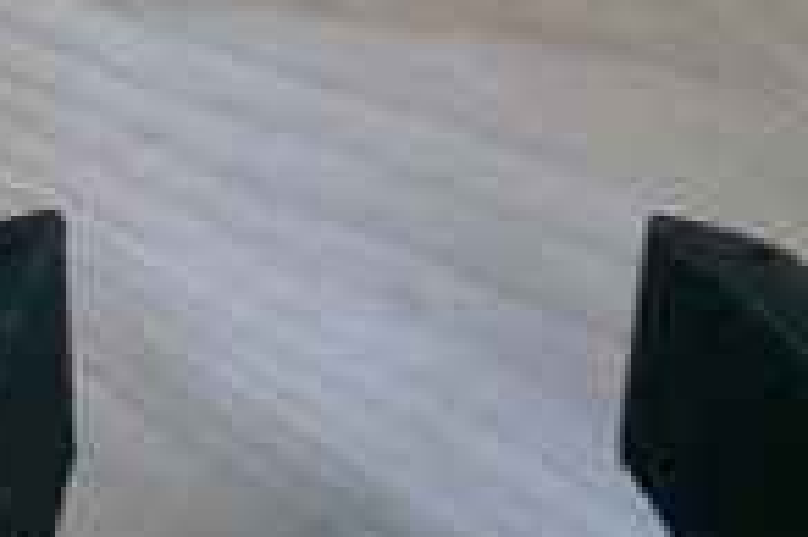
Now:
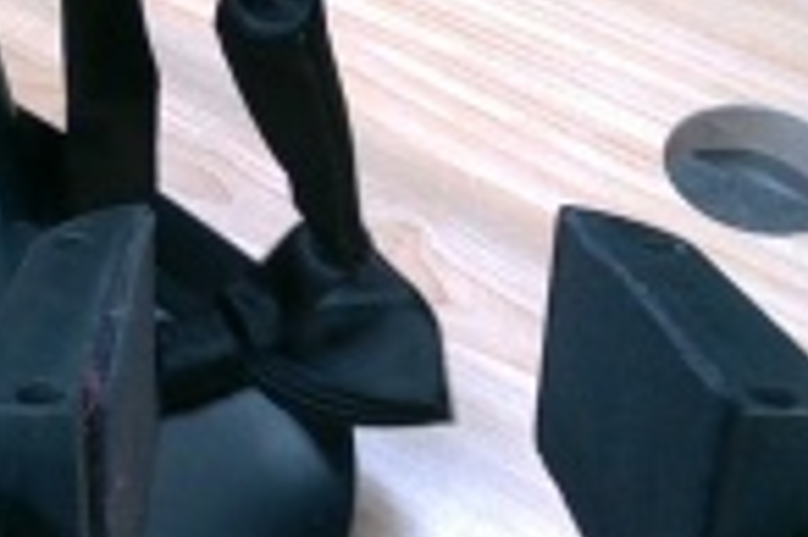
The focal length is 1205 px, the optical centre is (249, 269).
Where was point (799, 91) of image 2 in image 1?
out of view
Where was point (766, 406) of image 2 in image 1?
on the gripper
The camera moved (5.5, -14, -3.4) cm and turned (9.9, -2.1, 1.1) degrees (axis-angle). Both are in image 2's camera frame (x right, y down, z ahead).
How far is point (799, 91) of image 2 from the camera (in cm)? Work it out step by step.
Match in image 1: out of view, so can't triangulate
Depth: about 34.5 cm
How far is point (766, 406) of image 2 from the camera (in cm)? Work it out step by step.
Match in image 1: it moves with the camera, so can't triangulate
Depth: about 7.4 cm
